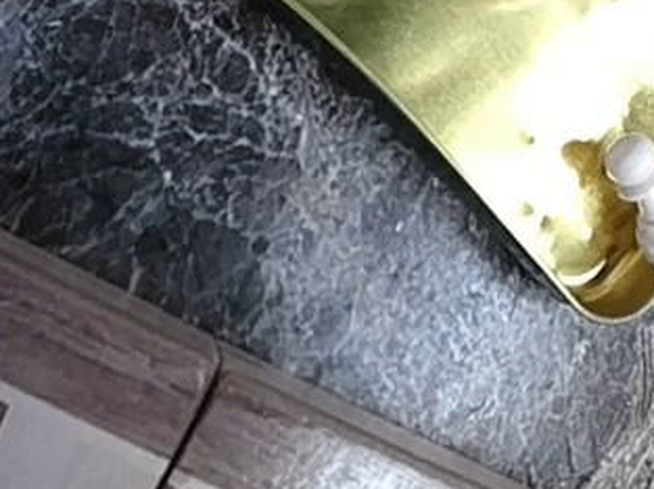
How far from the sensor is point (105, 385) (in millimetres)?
106

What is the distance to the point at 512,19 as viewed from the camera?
0.462ft

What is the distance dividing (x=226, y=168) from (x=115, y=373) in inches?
1.81

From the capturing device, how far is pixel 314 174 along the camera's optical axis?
5.42 inches

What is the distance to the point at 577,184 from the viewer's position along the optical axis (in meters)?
0.15

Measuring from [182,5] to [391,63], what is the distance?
41 millimetres

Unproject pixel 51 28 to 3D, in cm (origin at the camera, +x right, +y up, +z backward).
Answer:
(-5.1, 4.2, -12.5)

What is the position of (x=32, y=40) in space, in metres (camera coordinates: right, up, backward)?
(-0.054, 0.040, -0.124)

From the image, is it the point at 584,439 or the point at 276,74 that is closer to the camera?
the point at 276,74

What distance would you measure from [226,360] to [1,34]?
7.5cm

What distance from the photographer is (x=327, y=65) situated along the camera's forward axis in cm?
13.7

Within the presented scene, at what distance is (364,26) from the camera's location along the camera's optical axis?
134 millimetres

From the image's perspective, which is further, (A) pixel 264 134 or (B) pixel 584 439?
(B) pixel 584 439

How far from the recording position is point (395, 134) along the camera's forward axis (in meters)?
0.14

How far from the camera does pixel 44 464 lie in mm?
105

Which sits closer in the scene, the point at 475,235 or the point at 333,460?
the point at 333,460

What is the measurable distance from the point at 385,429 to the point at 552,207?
0.06 meters

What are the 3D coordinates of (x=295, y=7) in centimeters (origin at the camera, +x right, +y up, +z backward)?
(-0.4, 4.0, -11.8)

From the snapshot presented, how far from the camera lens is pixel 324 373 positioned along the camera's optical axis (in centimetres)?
14.1

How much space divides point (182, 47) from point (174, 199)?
0.03 m

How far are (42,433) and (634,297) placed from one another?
0.386ft
